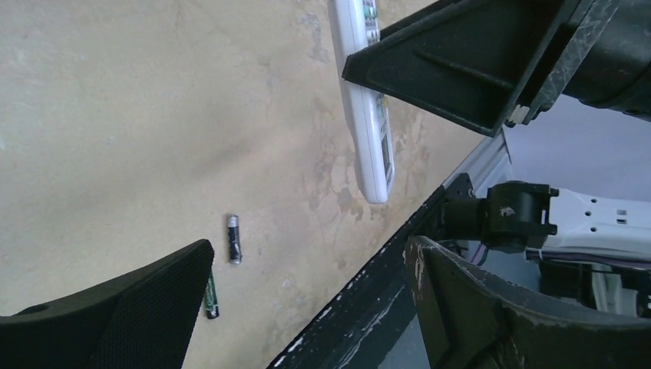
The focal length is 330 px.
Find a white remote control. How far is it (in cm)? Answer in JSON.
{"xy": [369, 138], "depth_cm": 19.3}
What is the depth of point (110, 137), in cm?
23.7
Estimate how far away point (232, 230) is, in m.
0.289
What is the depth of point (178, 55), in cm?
27.2
